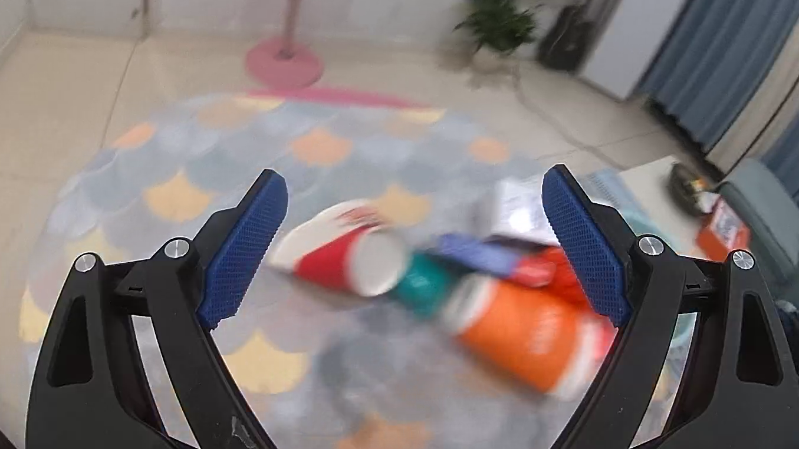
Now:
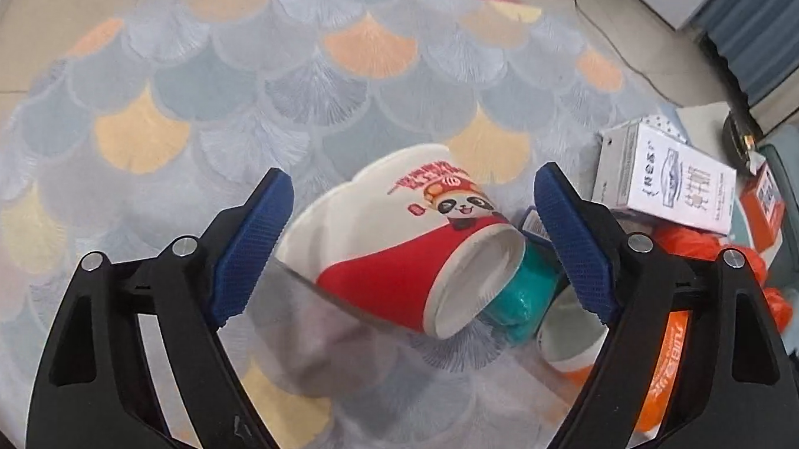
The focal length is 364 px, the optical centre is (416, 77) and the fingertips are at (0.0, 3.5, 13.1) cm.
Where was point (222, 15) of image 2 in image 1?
[225, 127]
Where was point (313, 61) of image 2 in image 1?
[288, 155]
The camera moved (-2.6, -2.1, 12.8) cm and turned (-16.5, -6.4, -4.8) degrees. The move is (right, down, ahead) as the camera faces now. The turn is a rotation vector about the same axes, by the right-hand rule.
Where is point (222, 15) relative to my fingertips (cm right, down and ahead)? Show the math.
Match in image 1: (225, 127)
Lens distortion: too large to triangulate
Estimated depth: about 20.4 cm
Right of the camera: about -12.3 cm
Down from the camera: about -3.9 cm
Offset = (right, down, depth) - fingertips = (-12.3, -3.9, 20.4) - (0.0, 3.5, 13.1) = (-12.3, -7.4, 7.3) cm
Between the fingers? no
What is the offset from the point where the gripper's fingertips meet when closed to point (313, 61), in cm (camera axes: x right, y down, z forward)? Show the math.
Match in image 1: (288, 155)
Lens distortion: too large to triangulate
Estimated depth: about 20.8 cm
Right of the camera = (x - centre x) * depth / focal length = (313 - 416) * 20.8 / 364 = -5.9 cm
Down from the camera = (y - centre y) * depth / focal length = (61 - 77) * 20.8 / 364 = -0.9 cm
Offset = (right, down, depth) - fingertips = (-5.9, -0.9, 20.8) - (0.0, 3.5, 13.1) = (-5.9, -4.4, 7.7) cm
Between the fingers? no
